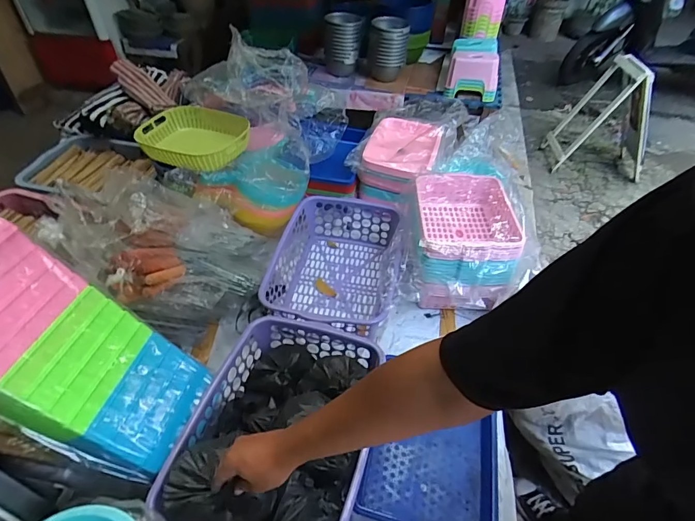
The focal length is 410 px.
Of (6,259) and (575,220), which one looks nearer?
(6,259)

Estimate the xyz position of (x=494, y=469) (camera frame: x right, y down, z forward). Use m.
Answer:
(0.290, 0.413, 0.818)

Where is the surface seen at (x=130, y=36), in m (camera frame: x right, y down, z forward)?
(-1.195, -1.232, 2.271)

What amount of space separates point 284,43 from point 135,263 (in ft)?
5.226

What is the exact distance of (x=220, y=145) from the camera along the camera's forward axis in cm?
127.0

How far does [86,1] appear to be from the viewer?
208.1cm

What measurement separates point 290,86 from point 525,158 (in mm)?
1561

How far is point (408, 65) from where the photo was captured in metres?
2.135

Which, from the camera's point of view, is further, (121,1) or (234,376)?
(121,1)

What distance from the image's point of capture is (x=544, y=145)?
2405 mm

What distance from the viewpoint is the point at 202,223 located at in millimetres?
1030

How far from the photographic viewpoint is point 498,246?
3.029ft

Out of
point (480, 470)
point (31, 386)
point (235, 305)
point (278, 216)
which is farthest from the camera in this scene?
point (278, 216)

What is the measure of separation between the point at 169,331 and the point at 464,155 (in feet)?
3.317

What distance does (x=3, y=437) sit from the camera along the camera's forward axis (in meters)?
0.724

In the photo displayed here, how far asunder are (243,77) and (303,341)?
76.2 cm

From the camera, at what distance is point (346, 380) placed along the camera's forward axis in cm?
81.5

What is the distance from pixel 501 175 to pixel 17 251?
1.258 m

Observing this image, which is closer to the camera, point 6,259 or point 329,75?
point 6,259

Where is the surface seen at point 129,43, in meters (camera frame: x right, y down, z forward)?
(-1.211, -1.205, 2.291)

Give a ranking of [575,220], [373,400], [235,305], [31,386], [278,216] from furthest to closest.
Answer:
[575,220] > [278,216] > [235,305] > [31,386] > [373,400]

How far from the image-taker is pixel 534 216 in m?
2.023

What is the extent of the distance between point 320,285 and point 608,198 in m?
1.713
